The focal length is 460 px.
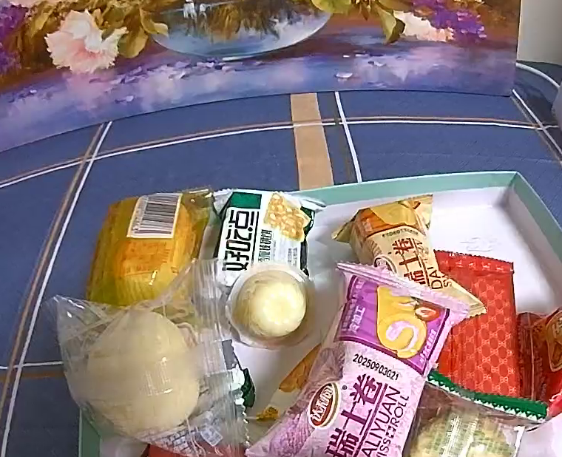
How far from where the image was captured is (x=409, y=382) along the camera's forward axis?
0.168 meters

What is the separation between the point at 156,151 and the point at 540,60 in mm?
511

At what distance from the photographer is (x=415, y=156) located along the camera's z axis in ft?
1.211

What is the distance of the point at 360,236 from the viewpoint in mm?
256

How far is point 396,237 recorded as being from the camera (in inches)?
9.33

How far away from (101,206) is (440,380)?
295 millimetres

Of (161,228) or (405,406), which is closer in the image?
(405,406)

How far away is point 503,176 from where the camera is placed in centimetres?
30.1

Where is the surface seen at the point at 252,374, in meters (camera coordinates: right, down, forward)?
(-0.015, 0.078, 0.233)

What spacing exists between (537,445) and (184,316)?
0.621 ft

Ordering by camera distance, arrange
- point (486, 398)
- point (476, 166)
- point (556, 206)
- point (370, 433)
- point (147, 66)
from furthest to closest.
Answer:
point (147, 66)
point (476, 166)
point (556, 206)
point (486, 398)
point (370, 433)

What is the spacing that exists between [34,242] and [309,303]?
243 millimetres

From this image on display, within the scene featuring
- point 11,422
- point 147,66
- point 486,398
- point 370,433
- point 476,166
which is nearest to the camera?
point 370,433

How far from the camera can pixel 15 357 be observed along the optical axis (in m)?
0.263

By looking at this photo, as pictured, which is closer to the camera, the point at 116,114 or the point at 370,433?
the point at 370,433

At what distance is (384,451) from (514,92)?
0.451 metres

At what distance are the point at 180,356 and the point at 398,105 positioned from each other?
35.0cm

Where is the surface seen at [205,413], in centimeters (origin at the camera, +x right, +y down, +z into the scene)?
(-3.1, 7.4, 17.3)

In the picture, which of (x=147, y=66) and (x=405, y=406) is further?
(x=147, y=66)

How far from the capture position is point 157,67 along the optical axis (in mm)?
440

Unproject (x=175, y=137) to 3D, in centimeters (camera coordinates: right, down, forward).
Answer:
(-9.9, -9.1, 42.4)

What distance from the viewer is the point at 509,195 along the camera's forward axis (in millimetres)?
311

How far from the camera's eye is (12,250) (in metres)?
0.342
